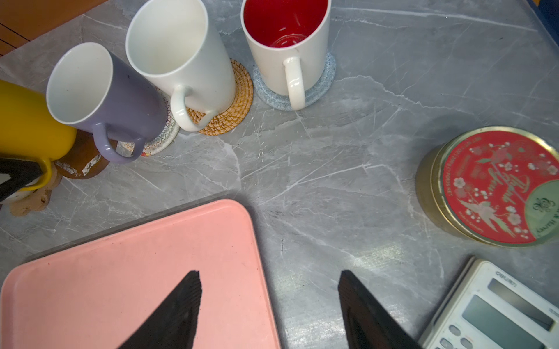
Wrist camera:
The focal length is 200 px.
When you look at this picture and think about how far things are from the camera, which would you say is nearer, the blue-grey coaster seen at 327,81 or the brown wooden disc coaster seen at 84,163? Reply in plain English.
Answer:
The blue-grey coaster, it seems.
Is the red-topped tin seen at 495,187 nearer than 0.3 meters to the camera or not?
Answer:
Yes
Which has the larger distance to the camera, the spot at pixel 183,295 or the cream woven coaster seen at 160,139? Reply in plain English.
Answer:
The farther one is the cream woven coaster seen at 160,139.
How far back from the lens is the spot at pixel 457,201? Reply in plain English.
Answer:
Maybe 0.17 meters.
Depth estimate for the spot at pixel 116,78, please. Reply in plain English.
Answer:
Maybe 0.20 meters.
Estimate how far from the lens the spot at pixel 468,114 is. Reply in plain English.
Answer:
0.22 meters or so.
